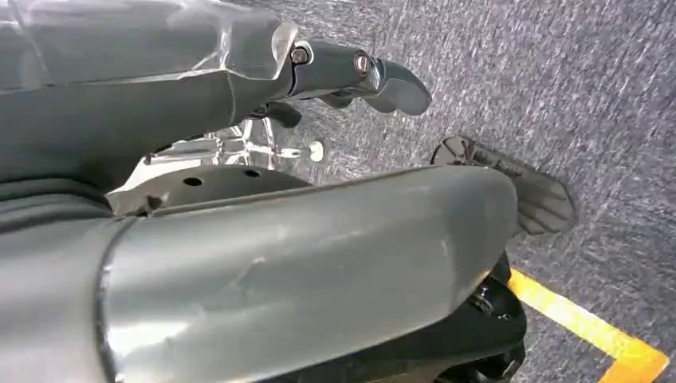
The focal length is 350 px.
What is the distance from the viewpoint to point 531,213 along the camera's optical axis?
1.800ft

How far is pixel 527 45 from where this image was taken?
0.527 meters

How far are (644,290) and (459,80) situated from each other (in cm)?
41.6

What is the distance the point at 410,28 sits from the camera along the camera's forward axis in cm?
65.1

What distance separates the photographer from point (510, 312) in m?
0.229

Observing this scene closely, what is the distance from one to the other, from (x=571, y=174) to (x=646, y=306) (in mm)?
207

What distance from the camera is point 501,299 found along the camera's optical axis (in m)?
0.239

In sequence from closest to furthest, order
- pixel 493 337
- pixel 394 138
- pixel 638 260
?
pixel 493 337 < pixel 638 260 < pixel 394 138

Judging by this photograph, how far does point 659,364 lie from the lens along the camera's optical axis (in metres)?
0.481

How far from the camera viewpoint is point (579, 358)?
0.547m

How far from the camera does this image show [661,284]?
0.467m

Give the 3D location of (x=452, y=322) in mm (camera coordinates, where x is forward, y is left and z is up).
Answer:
(196, -66, -74)

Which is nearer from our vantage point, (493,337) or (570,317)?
(493,337)

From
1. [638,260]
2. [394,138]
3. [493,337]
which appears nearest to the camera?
[493,337]

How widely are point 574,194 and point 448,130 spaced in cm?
22.5

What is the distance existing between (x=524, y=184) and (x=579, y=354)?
11.23 inches

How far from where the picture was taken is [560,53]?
1.644ft

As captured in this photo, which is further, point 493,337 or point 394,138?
point 394,138

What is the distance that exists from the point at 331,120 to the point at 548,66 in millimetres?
446

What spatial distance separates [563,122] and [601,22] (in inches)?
5.35

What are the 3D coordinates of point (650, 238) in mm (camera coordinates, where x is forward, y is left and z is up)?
(466, -427, -61)

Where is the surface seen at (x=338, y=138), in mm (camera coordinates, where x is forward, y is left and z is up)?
(808, -3, 127)

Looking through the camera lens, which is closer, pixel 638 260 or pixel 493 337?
pixel 493 337
